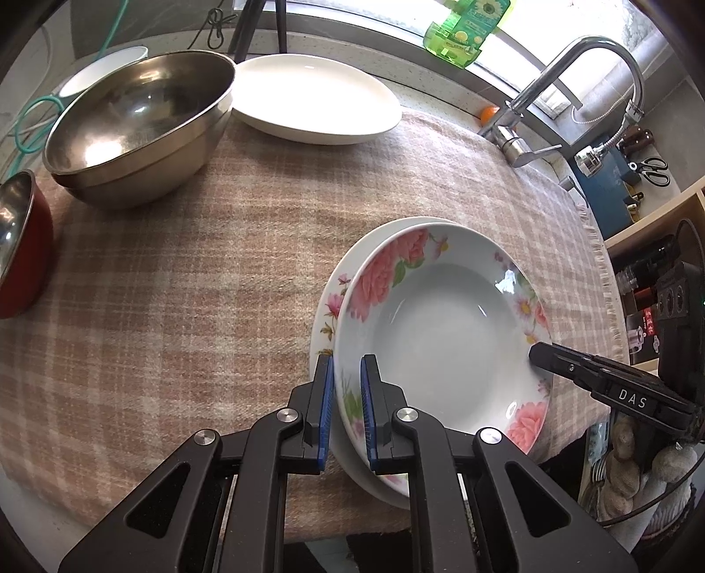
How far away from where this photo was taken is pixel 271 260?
0.168m

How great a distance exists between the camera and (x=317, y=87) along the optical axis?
24.7cm

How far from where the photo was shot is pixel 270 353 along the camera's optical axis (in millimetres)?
151

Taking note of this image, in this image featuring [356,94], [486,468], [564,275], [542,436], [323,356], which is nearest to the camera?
[486,468]

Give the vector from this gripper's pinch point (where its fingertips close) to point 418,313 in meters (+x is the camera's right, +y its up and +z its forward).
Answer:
(0.046, 0.021, 0.042)

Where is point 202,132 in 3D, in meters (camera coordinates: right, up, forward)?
(-0.079, 0.087, 0.113)

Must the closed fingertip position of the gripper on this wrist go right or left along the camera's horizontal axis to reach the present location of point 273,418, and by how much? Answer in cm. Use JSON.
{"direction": "left", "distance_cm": 2.3}

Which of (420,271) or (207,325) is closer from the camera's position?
(207,325)

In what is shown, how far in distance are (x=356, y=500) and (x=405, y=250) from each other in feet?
0.530

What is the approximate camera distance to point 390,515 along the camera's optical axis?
0.137 m

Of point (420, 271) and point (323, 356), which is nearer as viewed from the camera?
point (323, 356)

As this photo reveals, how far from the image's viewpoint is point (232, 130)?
7.44 inches

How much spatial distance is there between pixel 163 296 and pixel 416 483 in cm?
16.3

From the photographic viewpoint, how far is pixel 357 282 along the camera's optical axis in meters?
0.132

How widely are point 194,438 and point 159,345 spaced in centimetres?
9.6

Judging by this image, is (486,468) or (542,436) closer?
(486,468)

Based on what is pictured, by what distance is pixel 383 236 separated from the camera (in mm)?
164

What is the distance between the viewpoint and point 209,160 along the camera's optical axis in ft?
0.570

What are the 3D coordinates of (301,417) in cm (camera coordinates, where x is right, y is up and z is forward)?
(-1.4, -3.9, 7.7)

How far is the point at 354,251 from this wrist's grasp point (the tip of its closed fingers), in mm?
64

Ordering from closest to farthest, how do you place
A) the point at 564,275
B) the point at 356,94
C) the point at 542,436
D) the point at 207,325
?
the point at 207,325 → the point at 542,436 → the point at 356,94 → the point at 564,275

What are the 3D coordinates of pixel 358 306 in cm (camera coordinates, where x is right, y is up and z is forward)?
(0.5, -0.7, 13.6)

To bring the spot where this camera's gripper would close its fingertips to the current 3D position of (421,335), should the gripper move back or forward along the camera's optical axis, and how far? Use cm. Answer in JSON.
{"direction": "forward", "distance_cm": 3.9}

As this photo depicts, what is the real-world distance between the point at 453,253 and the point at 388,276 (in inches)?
2.27

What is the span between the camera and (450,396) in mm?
166

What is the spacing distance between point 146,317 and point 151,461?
0.090 metres

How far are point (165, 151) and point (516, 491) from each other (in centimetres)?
19.3
